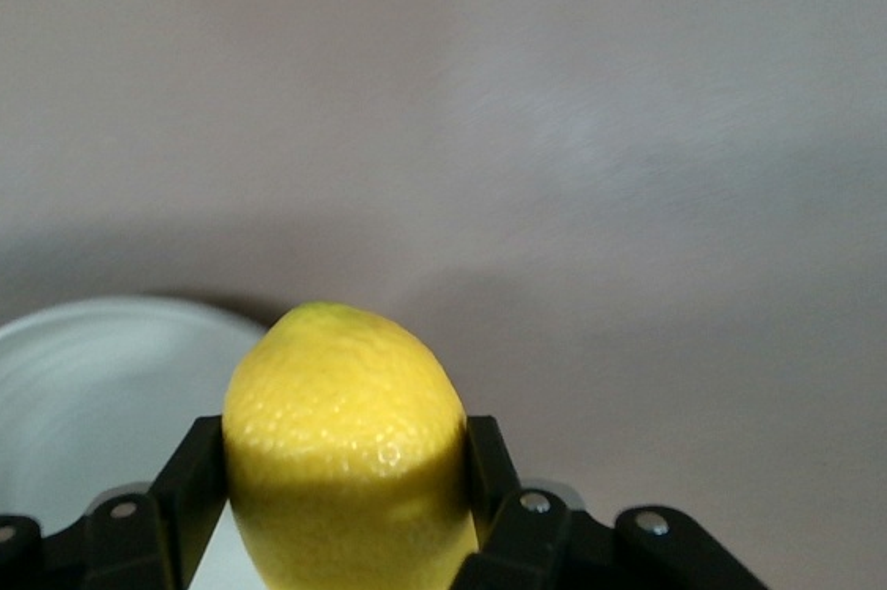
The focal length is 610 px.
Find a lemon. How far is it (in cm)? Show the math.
Position in the image: (345, 419)
Endpoints: (225, 458), (464, 439)
Size in the image = sqrt((464 - 225)^2 + (458 - 439)^2) = 240 px
Physical size ≈ 5.6 cm
Distance from the camera = focal length * physical size / size in the image = 610 * 5.6 / 240 = 14.2 cm
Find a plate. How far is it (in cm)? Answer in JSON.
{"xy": [65, 406], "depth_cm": 22.5}
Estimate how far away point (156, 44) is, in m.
0.232
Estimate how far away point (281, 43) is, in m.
0.231
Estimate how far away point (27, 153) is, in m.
0.232
